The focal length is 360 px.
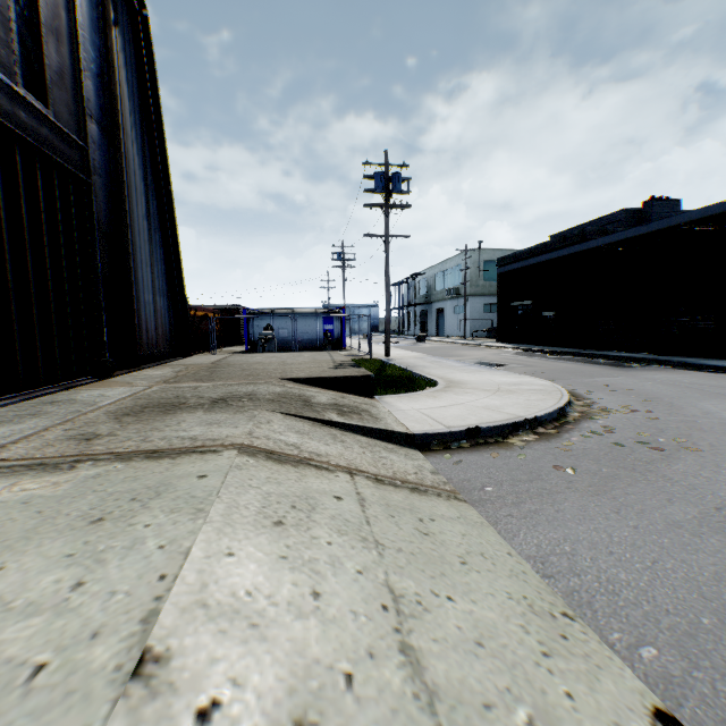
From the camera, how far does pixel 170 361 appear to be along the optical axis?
1217cm

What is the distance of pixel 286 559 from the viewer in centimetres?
194

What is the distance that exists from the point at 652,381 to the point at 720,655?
1117 centimetres

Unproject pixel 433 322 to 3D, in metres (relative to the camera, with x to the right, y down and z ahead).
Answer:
(10.23, -5.81, 52.38)

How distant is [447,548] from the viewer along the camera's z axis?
2586 millimetres

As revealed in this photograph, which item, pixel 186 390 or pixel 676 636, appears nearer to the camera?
pixel 676 636

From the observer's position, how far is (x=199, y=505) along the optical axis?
7.39 ft

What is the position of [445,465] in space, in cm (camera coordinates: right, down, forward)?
(105, 131, 464)

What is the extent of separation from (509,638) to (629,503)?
2578 mm

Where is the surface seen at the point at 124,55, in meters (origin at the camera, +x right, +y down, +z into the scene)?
(-6.83, -8.81, 10.38)

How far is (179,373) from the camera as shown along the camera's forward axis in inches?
354

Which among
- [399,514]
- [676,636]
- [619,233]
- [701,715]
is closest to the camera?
[701,715]

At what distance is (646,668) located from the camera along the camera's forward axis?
188cm

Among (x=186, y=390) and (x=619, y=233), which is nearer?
(x=186, y=390)

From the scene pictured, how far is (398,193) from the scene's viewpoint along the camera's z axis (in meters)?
17.5

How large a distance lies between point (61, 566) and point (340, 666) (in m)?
1.37

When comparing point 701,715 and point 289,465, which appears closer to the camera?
point 701,715

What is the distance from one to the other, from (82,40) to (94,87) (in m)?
0.87

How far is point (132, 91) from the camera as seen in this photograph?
10812 mm

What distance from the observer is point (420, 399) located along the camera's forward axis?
779 centimetres

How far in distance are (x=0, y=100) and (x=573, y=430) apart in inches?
417

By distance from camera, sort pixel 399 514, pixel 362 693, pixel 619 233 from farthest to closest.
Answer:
1. pixel 619 233
2. pixel 399 514
3. pixel 362 693

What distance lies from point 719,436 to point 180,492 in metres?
7.47
